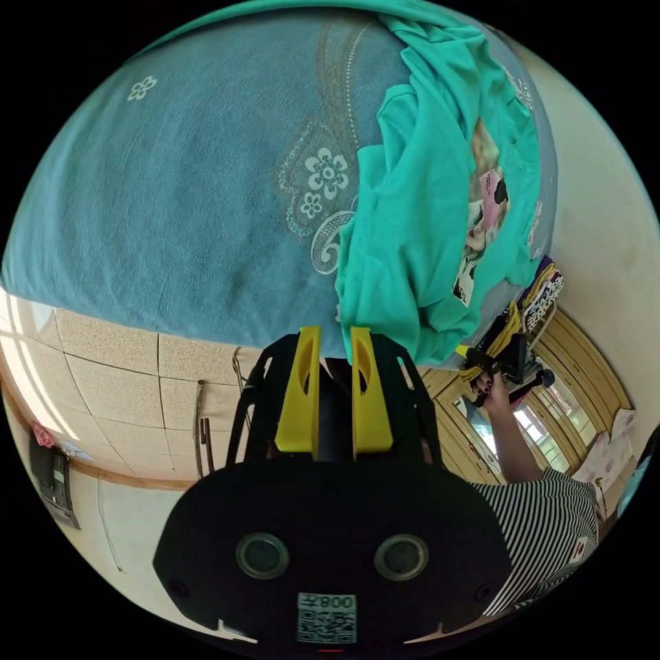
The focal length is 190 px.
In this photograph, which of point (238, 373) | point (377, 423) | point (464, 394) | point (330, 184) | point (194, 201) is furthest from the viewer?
point (464, 394)

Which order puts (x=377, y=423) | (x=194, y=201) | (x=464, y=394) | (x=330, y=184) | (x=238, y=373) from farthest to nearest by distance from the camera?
1. (x=464, y=394)
2. (x=238, y=373)
3. (x=330, y=184)
4. (x=194, y=201)
5. (x=377, y=423)

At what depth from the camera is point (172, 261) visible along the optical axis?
117mm

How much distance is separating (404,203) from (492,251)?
1.337 feet

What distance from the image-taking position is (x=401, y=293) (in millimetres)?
191

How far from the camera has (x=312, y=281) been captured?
0.661 ft

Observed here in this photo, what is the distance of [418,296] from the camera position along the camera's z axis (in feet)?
0.710

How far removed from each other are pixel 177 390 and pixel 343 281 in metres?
1.279

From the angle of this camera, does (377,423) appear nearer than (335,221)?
Yes

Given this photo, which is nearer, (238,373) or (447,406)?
(238,373)

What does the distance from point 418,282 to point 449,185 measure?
105 mm

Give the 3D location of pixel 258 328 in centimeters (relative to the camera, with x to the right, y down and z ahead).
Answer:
(-8.3, -0.8, 20.3)

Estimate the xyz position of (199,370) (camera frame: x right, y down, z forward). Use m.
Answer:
(-0.753, 0.194, 0.924)

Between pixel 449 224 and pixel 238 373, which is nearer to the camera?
pixel 449 224

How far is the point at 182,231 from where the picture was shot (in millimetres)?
108

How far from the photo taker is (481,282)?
39.7cm

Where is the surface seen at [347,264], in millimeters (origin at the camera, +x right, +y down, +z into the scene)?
(15, -75, 192)

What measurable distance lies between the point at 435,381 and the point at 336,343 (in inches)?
92.43

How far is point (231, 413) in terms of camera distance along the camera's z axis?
1.299 metres

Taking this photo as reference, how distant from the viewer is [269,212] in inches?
5.27

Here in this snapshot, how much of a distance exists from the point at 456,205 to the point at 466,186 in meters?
0.022

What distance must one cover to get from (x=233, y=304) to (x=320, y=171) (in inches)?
5.70

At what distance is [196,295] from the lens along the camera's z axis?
0.477 feet
